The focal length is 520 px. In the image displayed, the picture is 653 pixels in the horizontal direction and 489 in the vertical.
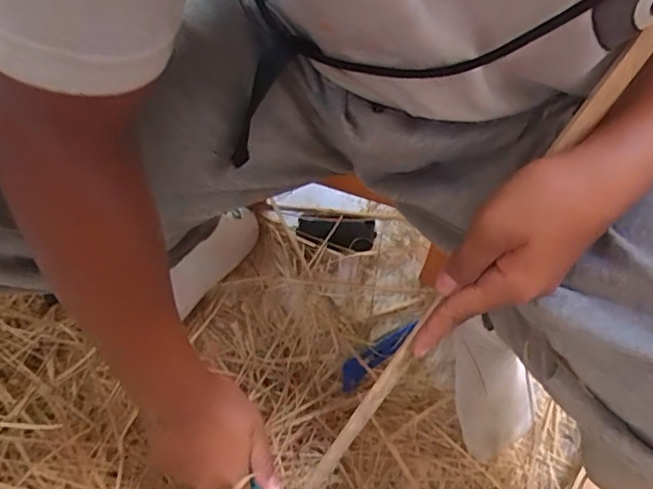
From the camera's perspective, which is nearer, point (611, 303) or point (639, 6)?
point (639, 6)

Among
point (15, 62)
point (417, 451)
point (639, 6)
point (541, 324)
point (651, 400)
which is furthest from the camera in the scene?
point (417, 451)

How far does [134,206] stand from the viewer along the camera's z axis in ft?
1.009

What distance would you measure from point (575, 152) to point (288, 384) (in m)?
0.465

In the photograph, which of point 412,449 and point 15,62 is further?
point 412,449

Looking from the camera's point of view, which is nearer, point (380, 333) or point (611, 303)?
point (611, 303)

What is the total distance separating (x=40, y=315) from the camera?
0.661 metres

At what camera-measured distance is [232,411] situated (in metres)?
0.428

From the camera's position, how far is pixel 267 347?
27.00 inches

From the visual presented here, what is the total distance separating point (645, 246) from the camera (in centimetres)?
31.0

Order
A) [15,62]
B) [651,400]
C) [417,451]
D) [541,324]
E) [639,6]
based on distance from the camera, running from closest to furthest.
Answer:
[15,62] < [639,6] < [651,400] < [541,324] < [417,451]

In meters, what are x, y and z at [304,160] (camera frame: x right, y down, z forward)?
(-0.019, -0.072, 0.444)

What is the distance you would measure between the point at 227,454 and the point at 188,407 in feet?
0.195

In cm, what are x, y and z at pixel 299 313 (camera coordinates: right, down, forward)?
(-3.6, 9.2, 69.2)

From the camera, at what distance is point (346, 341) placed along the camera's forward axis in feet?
2.224

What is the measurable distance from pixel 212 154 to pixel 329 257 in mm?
344

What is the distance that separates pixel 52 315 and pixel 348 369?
38.5 centimetres

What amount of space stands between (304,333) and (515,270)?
1.332ft

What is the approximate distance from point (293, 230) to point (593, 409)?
46.8 cm

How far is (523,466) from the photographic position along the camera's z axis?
2.179ft

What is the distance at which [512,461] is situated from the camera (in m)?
0.666

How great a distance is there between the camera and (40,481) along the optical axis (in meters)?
0.553

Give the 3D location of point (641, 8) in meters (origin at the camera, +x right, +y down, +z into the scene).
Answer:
(0.156, -0.117, 0.256)
